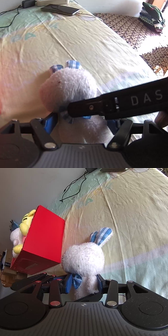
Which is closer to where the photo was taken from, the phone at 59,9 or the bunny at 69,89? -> bunny
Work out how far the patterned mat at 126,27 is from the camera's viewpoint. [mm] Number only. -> 661
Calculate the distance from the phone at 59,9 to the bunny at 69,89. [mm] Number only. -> 421
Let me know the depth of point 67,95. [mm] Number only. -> 125
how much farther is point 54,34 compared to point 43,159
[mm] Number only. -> 251
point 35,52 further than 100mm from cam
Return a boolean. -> True
